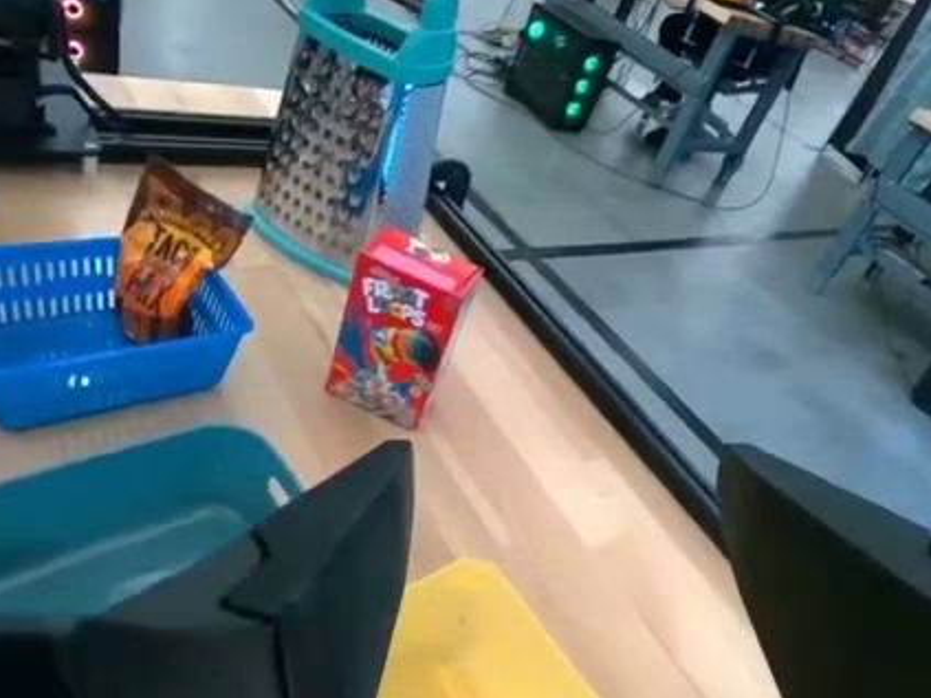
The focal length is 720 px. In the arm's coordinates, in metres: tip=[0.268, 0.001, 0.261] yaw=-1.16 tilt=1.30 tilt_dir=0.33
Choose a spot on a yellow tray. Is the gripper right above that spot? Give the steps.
Yellow tray: at (483, 690)
Spot straight below the gripper: below the image
Offset right in the image ~ 0.062 m
Offset up in the image ~ 0.117 m
Image right, in the arm's axes = (cos(yaw), sin(yaw)) = (cos(-1.16), sin(-1.16)) = (0.399, -0.917)
Image up, in the arm's axes = (-sin(yaw), cos(yaw)) = (0.917, 0.399)
Move = offset right * image right + offset up * image up = 0.062 * (0.399, -0.917) + 0.117 * (0.917, 0.399) = (0.132, -0.010) m
Goal = tip + move = (0.268, 0.001) + (0.132, -0.010) = (0.400, -0.009) m
Length of the move = sqrt(0.132**2 + (-0.010)**2) = 0.132 m
Lined up (within 0.02 m)? 0.132 >= 0.02, so no
